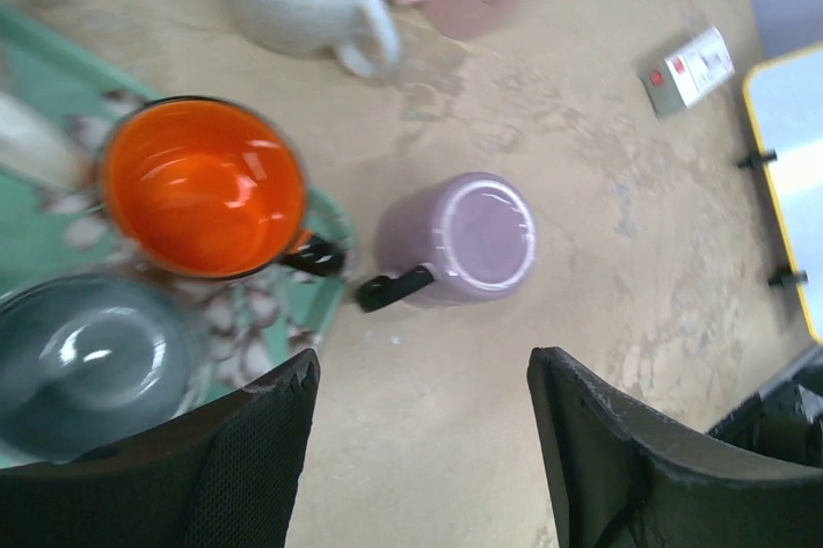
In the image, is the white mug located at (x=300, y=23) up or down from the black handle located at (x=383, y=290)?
Up
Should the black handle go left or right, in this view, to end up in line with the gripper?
Right
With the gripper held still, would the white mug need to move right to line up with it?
Yes
